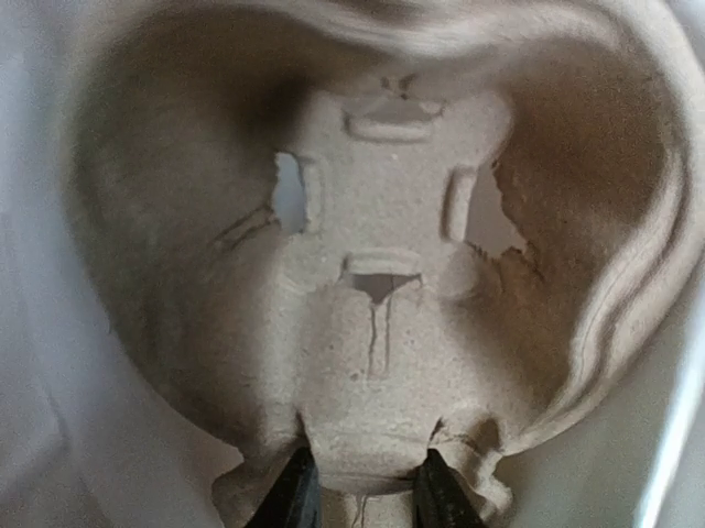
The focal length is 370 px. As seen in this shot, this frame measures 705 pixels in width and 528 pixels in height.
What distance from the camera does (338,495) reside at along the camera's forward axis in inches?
3.14

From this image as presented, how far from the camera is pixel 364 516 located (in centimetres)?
8.1

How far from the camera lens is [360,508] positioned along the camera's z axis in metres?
0.081

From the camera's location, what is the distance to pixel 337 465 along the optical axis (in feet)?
0.247

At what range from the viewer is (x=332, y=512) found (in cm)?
8.1

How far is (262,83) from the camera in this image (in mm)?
61
